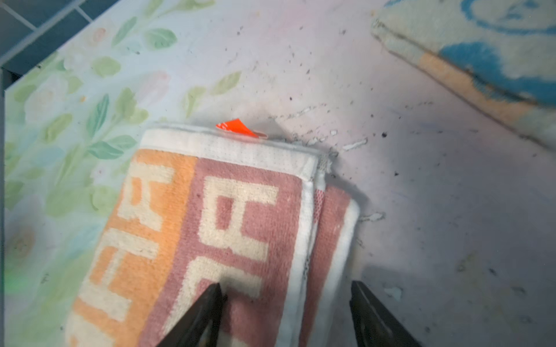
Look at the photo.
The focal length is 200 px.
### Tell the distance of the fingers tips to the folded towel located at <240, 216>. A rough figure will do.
The gap between the jaw tips and the folded towel located at <240, 216> is about 0.04 m.

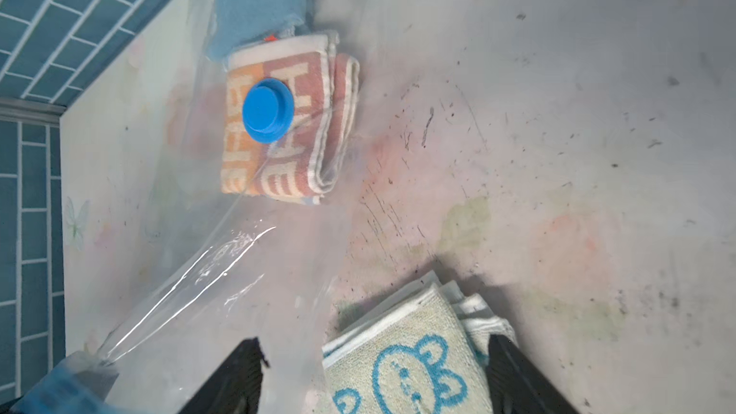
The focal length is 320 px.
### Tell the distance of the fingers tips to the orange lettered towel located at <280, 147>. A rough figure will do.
The gap between the jaw tips and the orange lettered towel located at <280, 147> is about 0.22 m.

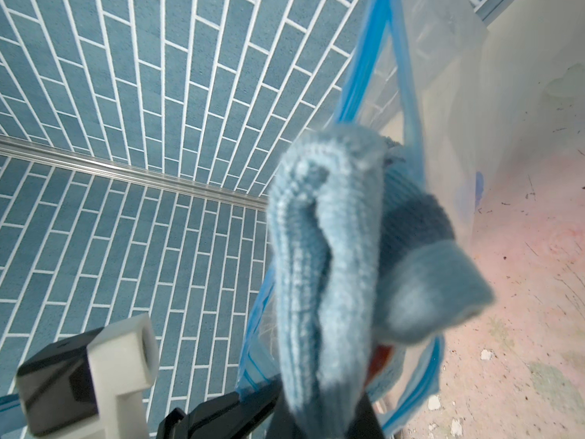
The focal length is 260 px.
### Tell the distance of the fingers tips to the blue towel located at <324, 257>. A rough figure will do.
The gap between the jaw tips and the blue towel located at <324, 257> is about 0.05 m.

